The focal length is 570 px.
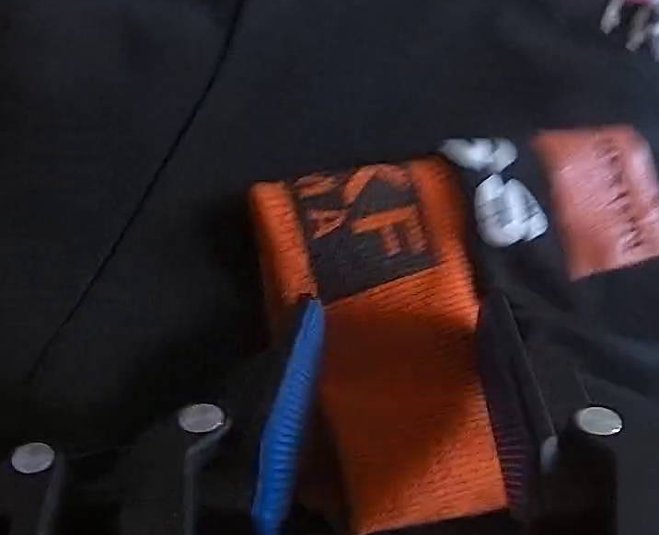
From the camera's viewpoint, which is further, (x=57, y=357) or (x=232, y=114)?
(x=232, y=114)

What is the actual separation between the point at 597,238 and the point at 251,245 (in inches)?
3.82

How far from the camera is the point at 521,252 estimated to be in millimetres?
140

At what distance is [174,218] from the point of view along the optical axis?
0.13 metres

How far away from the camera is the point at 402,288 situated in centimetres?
12.8

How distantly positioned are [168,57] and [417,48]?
7.5 centimetres

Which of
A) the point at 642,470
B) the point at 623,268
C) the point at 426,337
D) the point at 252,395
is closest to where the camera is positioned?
the point at 642,470

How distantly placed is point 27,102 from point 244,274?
6.8cm

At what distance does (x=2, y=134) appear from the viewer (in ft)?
0.39

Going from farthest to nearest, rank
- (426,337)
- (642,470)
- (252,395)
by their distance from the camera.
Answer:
(426,337) → (252,395) → (642,470)

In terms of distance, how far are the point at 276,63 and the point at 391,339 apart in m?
0.08

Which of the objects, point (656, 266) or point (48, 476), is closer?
point (48, 476)

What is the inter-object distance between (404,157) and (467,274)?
37 millimetres

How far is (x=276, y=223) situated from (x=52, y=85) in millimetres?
66

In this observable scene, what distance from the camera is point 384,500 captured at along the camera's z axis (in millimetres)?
107

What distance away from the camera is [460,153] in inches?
5.54

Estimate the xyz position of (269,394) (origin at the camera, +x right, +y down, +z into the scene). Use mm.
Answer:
(-10, 20, 89)

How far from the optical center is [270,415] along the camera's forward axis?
84mm

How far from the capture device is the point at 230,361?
0.395 ft

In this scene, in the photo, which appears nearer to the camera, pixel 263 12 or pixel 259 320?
pixel 259 320

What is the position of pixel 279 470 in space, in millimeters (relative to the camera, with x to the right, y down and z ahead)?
(-8, 30, 79)

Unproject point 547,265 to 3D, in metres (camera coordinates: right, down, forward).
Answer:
(0.058, 0.000, 0.144)

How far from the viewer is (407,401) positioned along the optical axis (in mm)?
118
